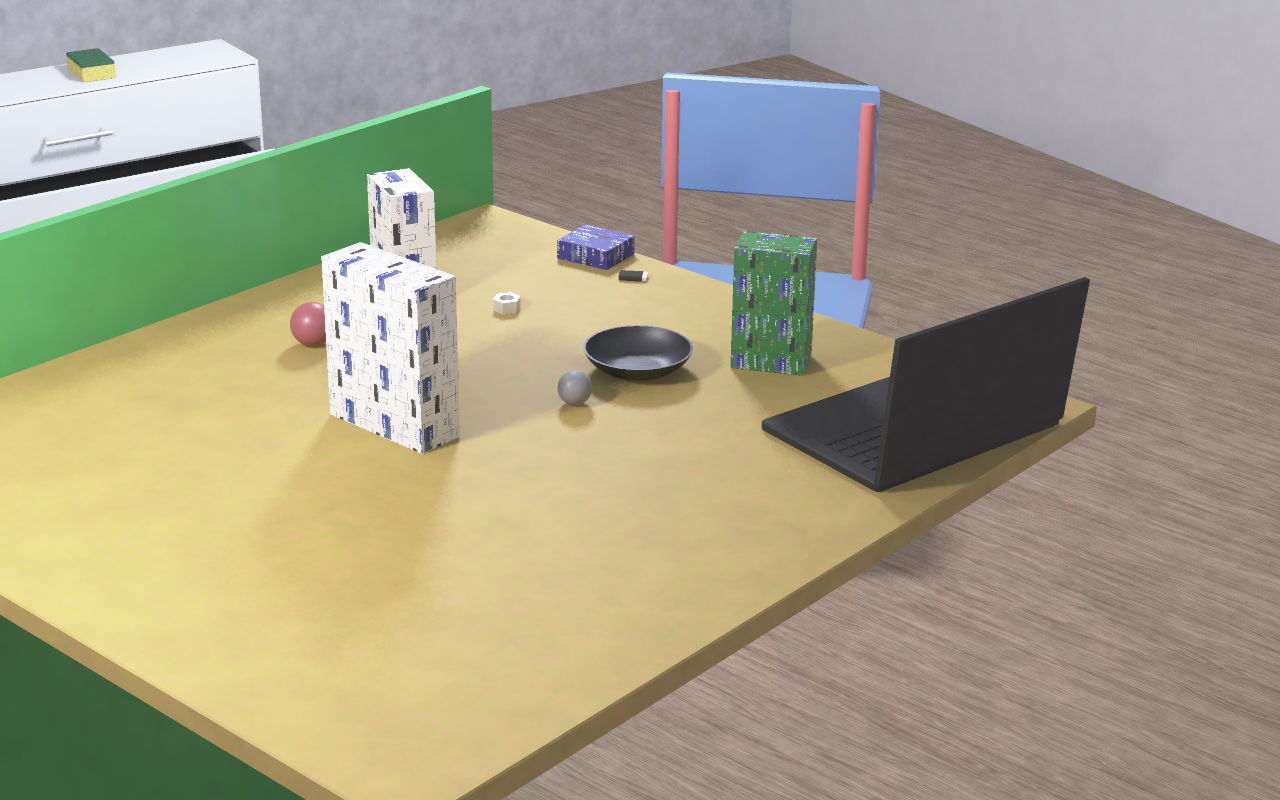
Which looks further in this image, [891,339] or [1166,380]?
[1166,380]

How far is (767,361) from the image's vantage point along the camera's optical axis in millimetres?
2700

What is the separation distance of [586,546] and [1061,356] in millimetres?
625

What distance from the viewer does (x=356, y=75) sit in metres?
6.396

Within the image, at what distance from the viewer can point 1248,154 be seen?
577.2 centimetres

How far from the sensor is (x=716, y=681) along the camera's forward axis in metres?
3.798

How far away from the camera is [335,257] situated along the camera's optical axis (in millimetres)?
2490

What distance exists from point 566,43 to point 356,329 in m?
4.415

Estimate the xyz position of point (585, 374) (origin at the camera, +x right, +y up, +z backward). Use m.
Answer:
(-0.066, 0.031, -2.603)

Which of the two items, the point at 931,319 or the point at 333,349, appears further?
the point at 931,319

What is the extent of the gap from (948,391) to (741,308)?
360mm

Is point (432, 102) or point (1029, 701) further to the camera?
point (1029, 701)

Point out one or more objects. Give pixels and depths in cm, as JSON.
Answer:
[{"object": "nut", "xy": [506, 303], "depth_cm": 285.6}]

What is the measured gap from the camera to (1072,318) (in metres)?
2.497

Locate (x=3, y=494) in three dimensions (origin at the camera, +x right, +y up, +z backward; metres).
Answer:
(-0.704, -0.105, -2.390)

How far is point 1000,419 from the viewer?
249.7 centimetres

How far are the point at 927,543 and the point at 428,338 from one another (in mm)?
2019

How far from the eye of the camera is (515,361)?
2727mm
